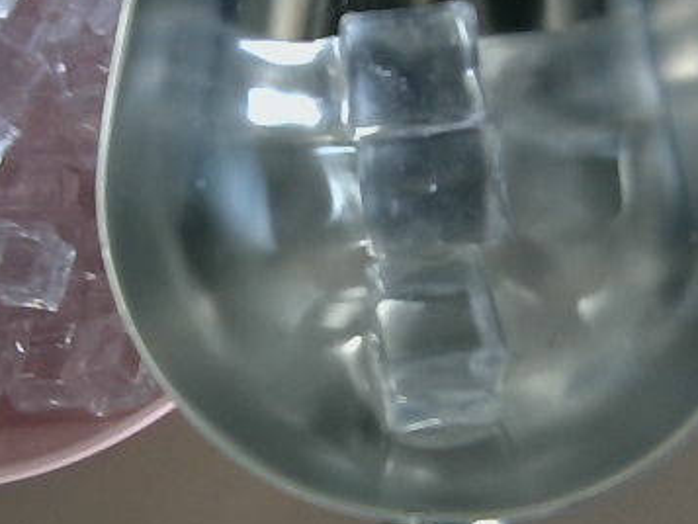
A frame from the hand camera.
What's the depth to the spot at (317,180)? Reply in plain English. The spot at (317,180) is at a depth of 13.6 centimeters.
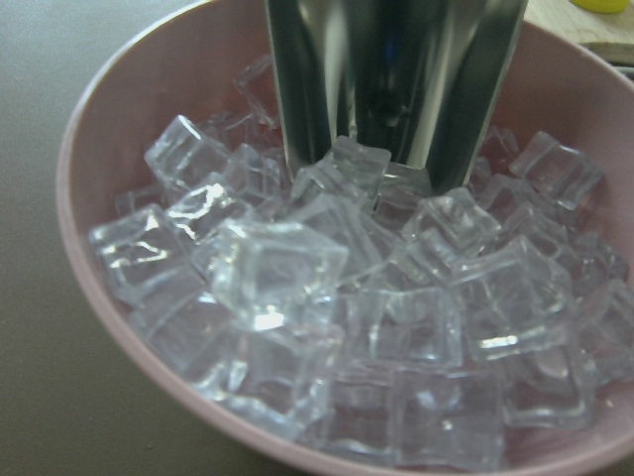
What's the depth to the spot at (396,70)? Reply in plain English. The spot at (396,70) is at a depth of 17.6 centimeters.
